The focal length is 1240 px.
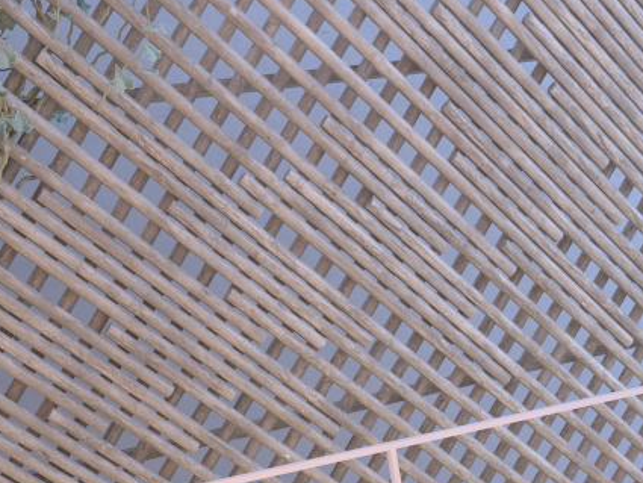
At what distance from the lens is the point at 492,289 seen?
4.84 meters

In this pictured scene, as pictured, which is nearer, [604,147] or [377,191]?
[377,191]

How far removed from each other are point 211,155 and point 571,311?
148 cm

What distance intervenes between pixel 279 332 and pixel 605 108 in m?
1.11

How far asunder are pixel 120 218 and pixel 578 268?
1242mm

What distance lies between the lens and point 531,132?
3558 mm

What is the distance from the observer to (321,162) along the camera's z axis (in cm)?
467

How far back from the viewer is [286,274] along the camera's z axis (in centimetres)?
326

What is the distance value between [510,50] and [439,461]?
107cm

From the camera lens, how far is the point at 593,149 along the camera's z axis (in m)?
3.63

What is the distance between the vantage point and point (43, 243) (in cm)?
304

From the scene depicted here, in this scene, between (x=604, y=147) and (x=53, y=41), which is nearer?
(x=53, y=41)

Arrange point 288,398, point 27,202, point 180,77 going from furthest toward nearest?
point 180,77, point 288,398, point 27,202

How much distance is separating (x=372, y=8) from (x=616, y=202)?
2.73ft

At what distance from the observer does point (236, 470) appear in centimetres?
325

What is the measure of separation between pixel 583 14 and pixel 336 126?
77 centimetres

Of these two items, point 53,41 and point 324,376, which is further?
point 324,376

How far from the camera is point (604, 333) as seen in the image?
3627 millimetres

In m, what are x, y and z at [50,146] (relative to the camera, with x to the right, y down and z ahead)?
(-0.83, -0.25, 4.41)

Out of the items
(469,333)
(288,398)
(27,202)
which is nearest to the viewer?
(27,202)

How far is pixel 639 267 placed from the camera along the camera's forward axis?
370 centimetres

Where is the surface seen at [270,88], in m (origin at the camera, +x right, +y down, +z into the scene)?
(-0.11, -0.32, 3.27)

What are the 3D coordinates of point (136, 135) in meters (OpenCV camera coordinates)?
(-0.40, -0.21, 3.15)
